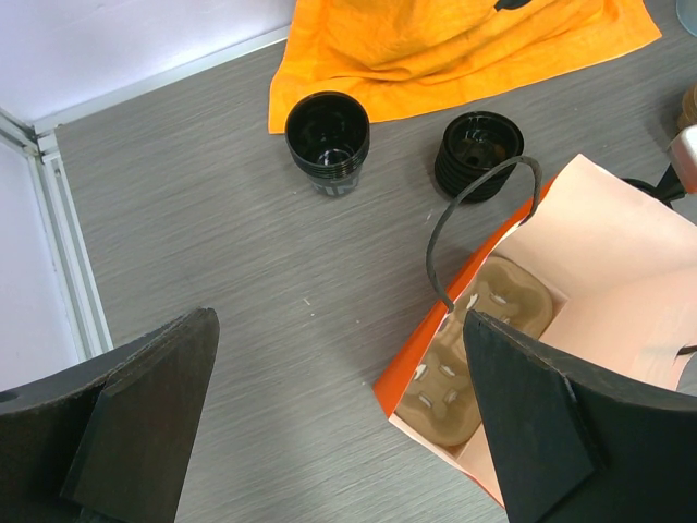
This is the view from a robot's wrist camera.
Looking down the gripper's axis, the fingertips are behind the cup at 328,130 by 358 mm.
The cup at 328,130 is positioned to the gripper's left.
Right now, the cardboard carrier at 594,277 is 309 mm from the gripper tips.
